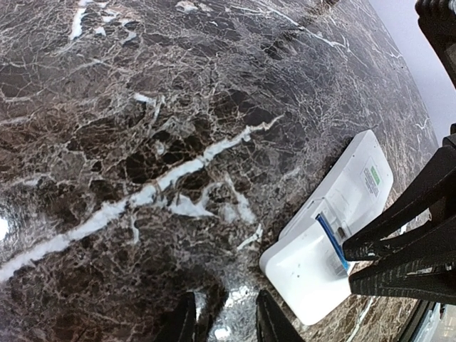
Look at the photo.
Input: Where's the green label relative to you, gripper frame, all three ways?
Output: Right 11.2 centimeters, up 2.3 centimeters, forward 8.8 centimeters
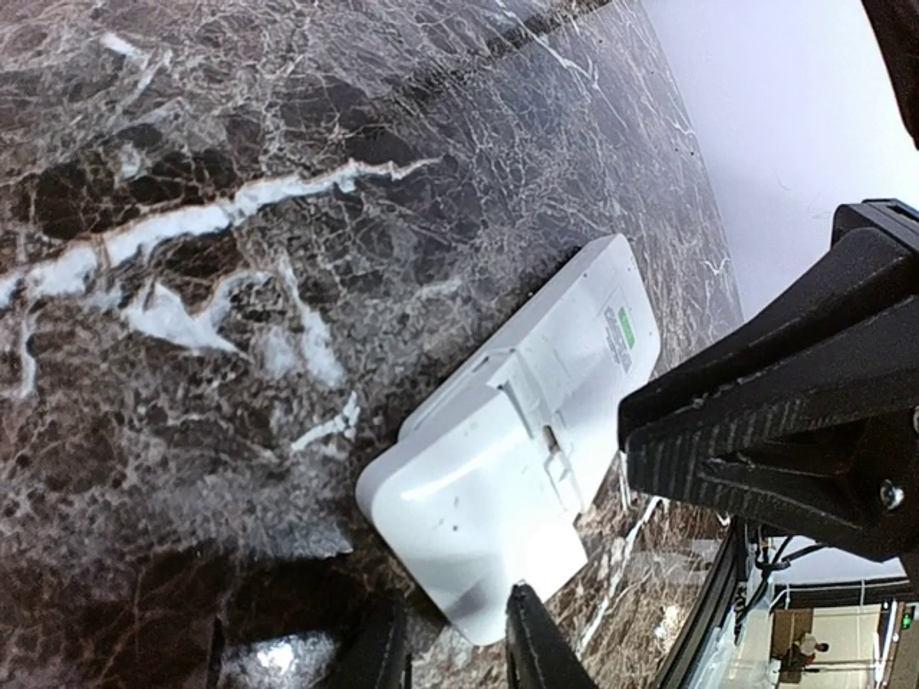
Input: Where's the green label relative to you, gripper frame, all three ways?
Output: Right 6.0 centimeters, up 2.9 centimeters, forward 9.5 centimeters
